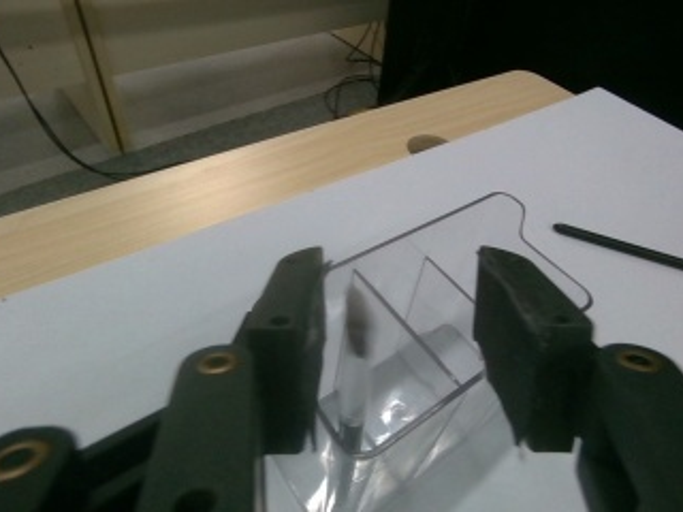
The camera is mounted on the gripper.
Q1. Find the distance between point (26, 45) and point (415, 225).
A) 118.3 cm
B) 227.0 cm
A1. A)

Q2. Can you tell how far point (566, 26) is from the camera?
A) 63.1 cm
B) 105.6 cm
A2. B)

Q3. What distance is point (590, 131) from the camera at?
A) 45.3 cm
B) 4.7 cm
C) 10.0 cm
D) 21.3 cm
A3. A)

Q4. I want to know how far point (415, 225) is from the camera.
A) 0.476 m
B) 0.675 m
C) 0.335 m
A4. C)

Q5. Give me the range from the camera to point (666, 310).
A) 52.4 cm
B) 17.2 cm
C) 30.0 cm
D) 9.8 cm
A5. C)

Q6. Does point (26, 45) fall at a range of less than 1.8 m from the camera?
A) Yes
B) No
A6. A)

